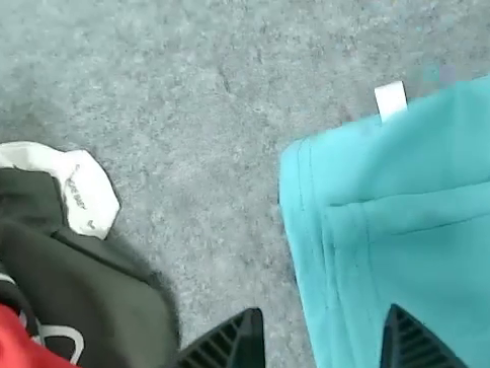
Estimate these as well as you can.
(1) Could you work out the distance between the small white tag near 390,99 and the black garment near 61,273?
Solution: 7.4 in
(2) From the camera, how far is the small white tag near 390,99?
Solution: 9.2 in
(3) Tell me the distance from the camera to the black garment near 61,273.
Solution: 9.0 in
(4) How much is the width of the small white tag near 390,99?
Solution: 0.6 in
